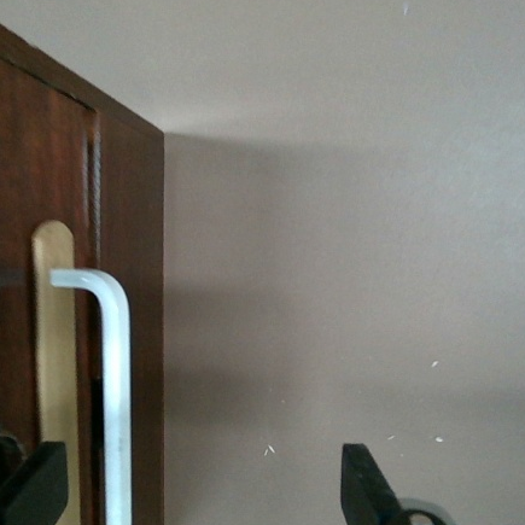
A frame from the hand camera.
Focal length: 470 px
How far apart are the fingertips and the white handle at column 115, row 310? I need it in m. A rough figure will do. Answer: About 0.08 m.
